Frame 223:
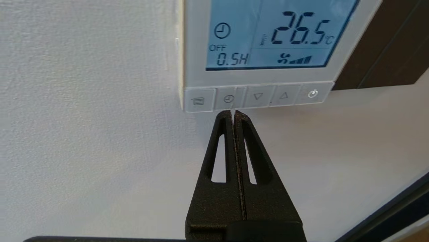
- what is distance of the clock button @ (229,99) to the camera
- 0.112 m
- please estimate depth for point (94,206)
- 0.175 m
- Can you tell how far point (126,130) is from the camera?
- 0.132 m
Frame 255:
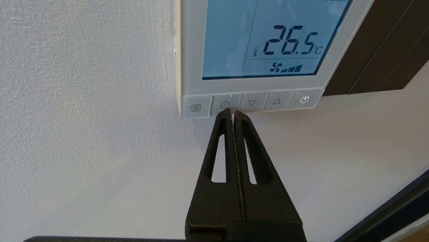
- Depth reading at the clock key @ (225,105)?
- 0.115 m
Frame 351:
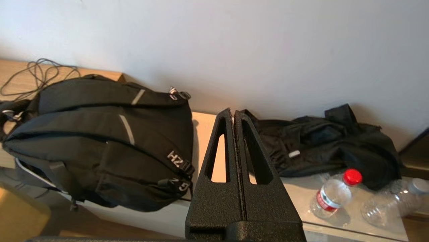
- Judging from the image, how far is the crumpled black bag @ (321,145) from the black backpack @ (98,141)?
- 0.579 m
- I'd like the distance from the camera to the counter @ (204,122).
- 0.804 m
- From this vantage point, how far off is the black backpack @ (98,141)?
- 0.481 m
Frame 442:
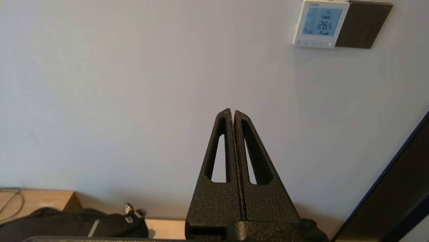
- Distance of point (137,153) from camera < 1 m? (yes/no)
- yes
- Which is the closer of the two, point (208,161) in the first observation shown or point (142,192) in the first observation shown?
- point (208,161) in the first observation shown
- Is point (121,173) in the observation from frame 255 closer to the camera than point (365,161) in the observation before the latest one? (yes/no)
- yes
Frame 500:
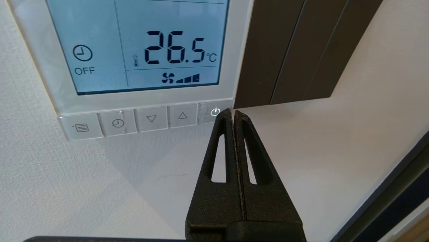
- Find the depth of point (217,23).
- 0.093 m
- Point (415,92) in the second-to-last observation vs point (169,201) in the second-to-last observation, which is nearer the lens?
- point (415,92) in the second-to-last observation
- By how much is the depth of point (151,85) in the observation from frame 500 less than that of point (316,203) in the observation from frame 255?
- 0.215 m
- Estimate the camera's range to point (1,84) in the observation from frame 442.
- 0.512 m
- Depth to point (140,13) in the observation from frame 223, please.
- 0.090 m
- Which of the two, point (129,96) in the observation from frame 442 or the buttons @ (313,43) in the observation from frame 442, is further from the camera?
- point (129,96) in the observation from frame 442
